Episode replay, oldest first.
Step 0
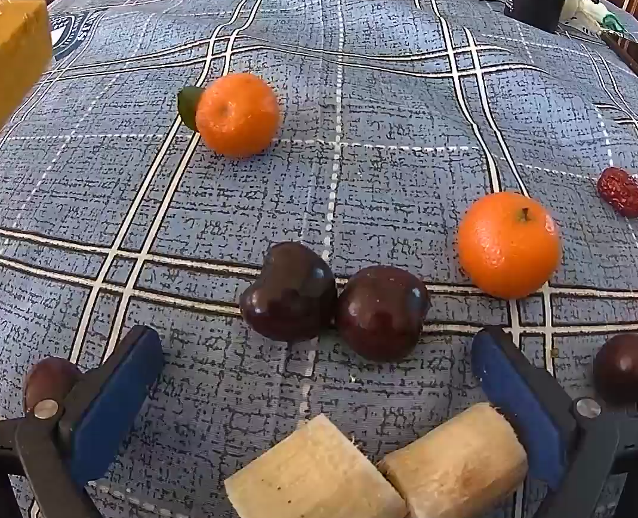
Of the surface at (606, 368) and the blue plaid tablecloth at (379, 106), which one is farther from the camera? the blue plaid tablecloth at (379, 106)
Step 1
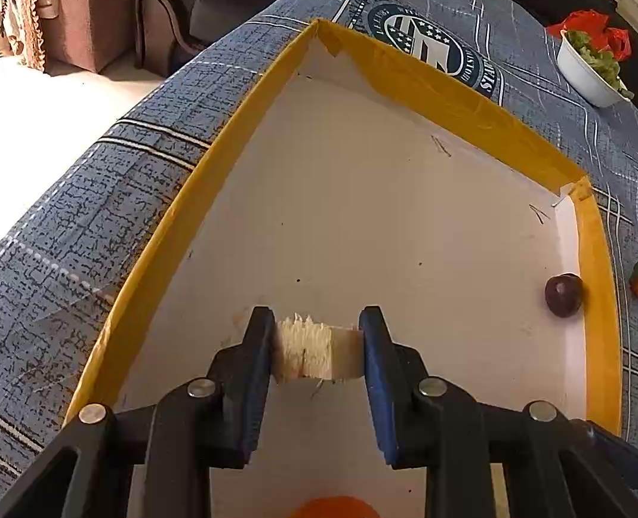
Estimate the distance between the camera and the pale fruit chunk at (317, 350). roughly 107 millimeters
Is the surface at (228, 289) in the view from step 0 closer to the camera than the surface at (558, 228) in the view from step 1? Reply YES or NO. YES
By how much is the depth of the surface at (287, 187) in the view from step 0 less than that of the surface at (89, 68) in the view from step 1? 879 millimeters
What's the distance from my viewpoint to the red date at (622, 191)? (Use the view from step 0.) roughly 134 millimeters
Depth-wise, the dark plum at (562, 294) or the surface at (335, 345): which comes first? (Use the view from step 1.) the surface at (335, 345)
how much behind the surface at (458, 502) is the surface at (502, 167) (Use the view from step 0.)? roughly 84 millimeters
